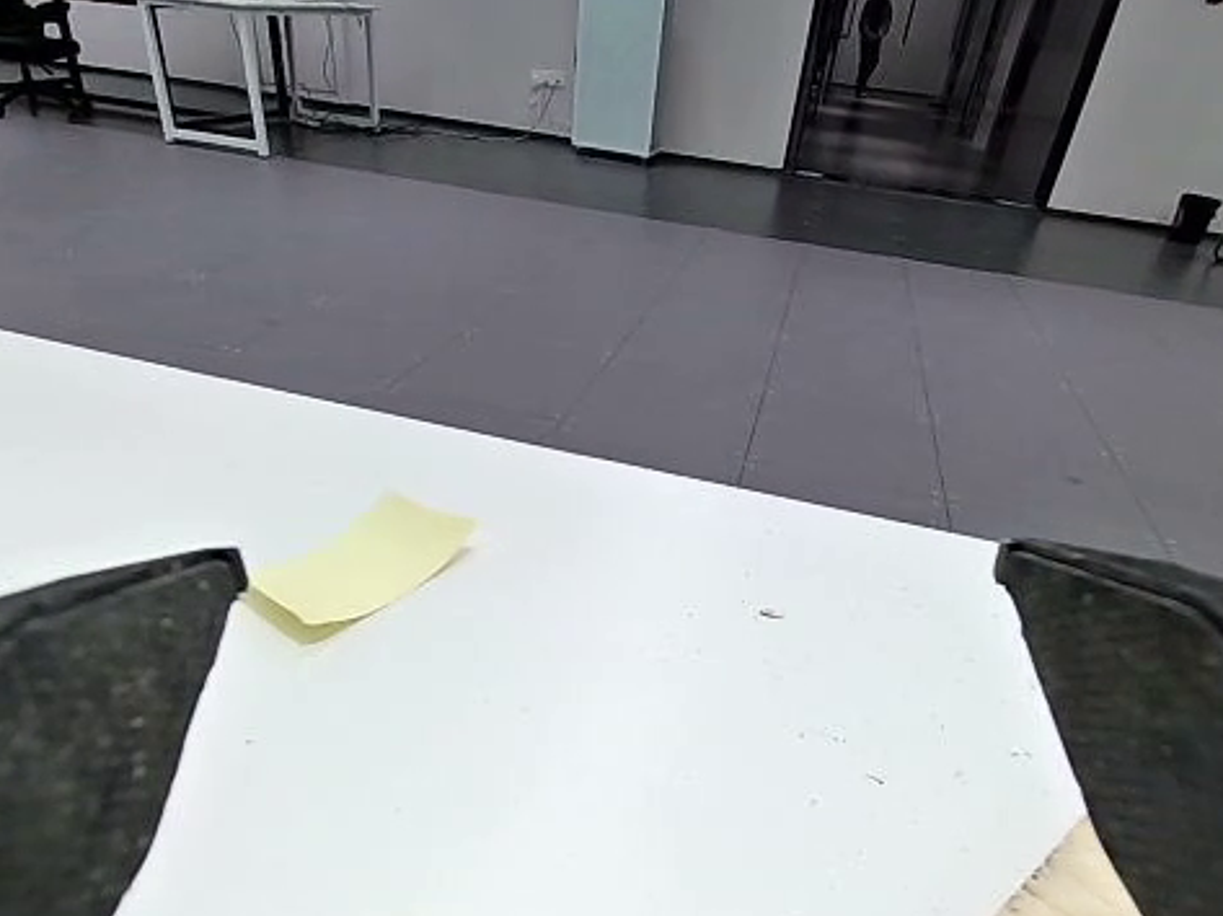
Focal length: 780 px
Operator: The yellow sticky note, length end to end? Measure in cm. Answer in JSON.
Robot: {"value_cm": 8.4}
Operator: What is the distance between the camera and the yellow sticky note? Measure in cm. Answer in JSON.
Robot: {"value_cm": 32.3}
